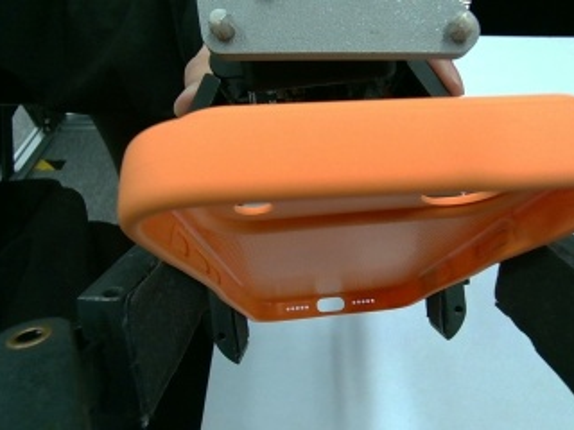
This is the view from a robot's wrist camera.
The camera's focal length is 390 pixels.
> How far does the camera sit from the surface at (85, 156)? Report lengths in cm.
About 125.8 cm.
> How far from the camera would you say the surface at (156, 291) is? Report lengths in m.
About 0.077 m.
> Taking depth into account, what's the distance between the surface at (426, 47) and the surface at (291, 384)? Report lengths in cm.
About 18.5 cm.
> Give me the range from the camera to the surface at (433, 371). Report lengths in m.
About 0.219 m.
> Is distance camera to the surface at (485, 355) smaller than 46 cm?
Yes.
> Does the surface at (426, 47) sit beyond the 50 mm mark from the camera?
Yes.
